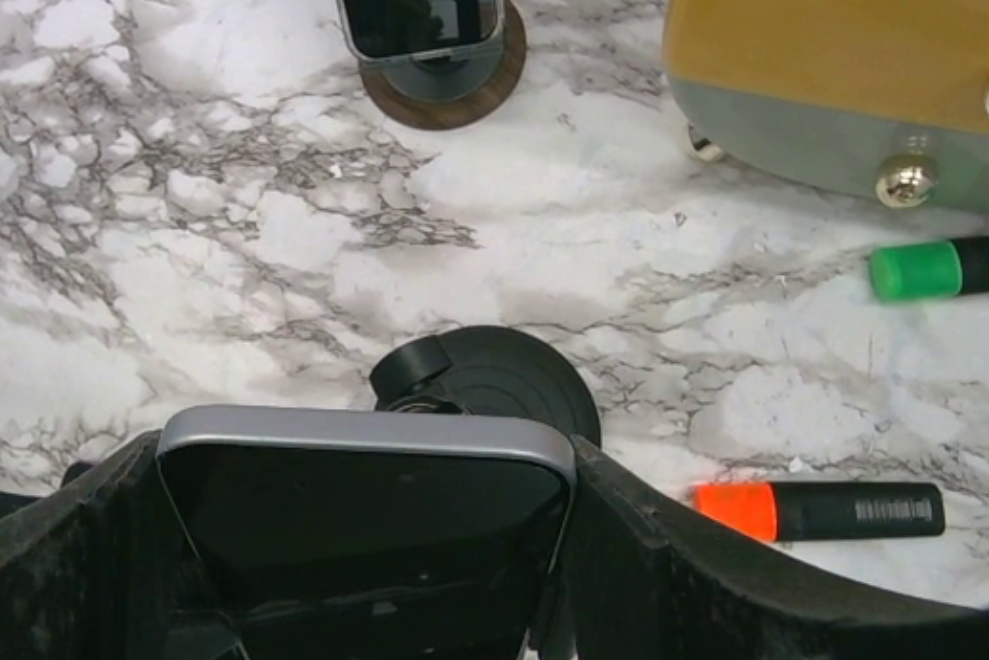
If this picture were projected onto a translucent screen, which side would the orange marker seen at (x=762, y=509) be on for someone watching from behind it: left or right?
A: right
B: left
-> B
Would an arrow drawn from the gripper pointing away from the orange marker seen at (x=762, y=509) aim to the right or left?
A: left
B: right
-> A
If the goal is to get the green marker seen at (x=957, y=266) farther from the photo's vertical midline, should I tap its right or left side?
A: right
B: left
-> B
